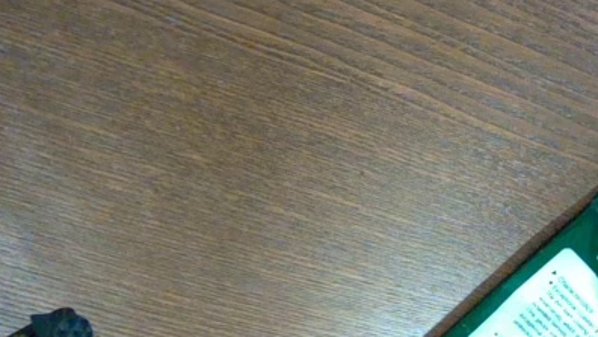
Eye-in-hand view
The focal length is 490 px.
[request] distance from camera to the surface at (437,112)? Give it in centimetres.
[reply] ~18.7 cm
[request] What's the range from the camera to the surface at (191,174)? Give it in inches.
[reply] ~7.6 in
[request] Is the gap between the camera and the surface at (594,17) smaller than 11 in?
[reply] yes
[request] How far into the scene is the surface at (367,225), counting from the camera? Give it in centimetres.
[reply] ~19.8 cm
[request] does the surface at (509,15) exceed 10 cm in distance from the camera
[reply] yes
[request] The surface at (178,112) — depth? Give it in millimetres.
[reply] ~186 mm
